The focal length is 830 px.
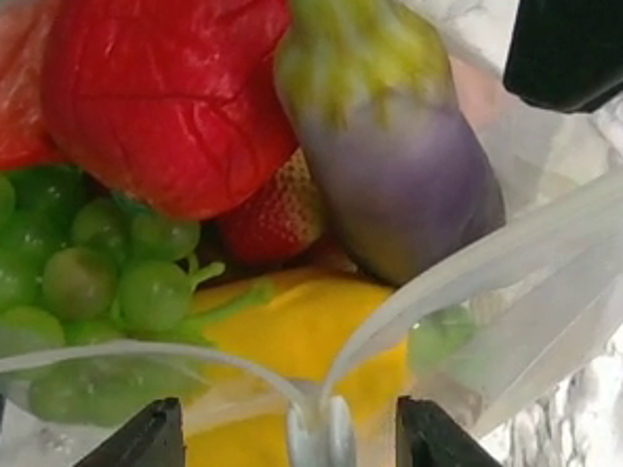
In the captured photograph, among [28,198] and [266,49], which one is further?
[28,198]

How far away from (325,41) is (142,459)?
0.078m

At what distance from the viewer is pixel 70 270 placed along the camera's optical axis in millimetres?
215

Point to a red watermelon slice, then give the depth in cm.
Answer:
(163,74), 17.7 cm

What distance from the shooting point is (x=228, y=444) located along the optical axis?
0.213 metres

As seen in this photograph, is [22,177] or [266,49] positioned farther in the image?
[22,177]

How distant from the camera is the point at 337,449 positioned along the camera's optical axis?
0.140 m

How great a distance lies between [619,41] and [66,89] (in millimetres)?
118

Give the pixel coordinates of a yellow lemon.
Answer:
(278,369)

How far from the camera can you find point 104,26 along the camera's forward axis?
0.595 feet

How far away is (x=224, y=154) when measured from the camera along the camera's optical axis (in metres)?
0.181

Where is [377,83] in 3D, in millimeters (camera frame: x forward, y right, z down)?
(148, 12, -26)

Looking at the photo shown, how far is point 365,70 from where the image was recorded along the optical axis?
0.147 metres

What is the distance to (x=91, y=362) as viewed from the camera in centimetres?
21.5

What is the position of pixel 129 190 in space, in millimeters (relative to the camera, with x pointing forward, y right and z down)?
(189, -41, -10)

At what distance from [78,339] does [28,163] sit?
1.87 inches

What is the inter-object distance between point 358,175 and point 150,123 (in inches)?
1.90

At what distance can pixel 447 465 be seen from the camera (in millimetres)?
103
